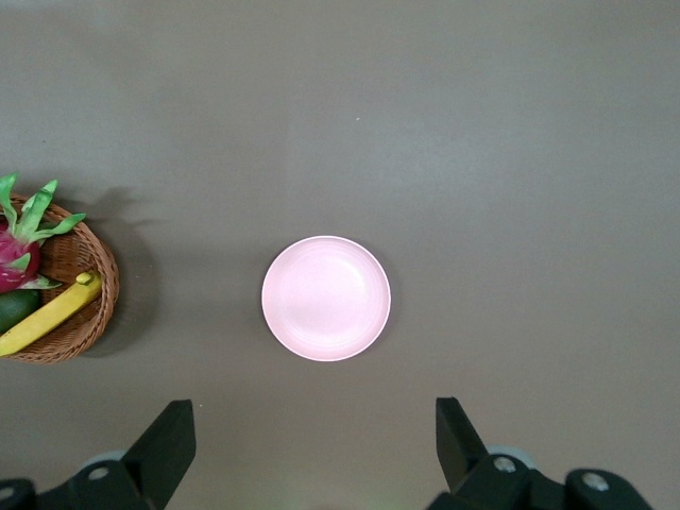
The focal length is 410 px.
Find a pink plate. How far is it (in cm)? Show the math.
Location: (326, 300)
Edge pixels: (261, 299), (390, 299)
Apparent size = 390 - 261 = 129 px
Physical size ≈ 19.8 cm
Depth = focal length * physical size / apparent size = 410 * 19.8 / 129 = 62.9 cm
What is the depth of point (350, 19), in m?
0.596
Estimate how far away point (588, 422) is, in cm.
67.4
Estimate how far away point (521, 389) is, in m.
0.669
